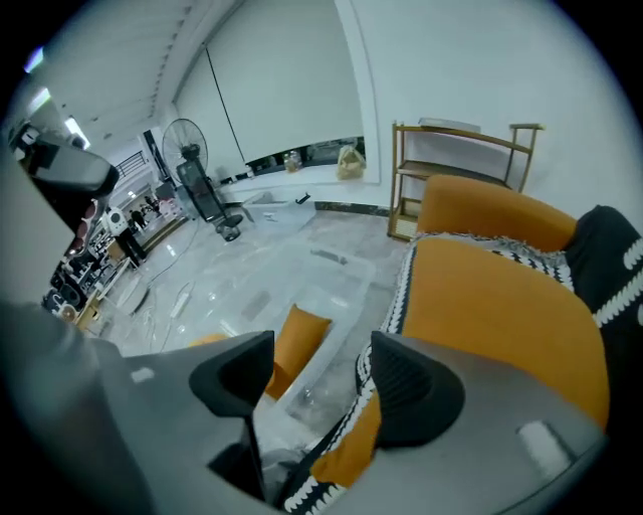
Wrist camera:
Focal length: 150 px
Locate a smaller orange pillow with one point.
296,346
Point 310,206 — depth? Give it in inches. Roughly is fine. Write numbers in words.
fifty-five inches
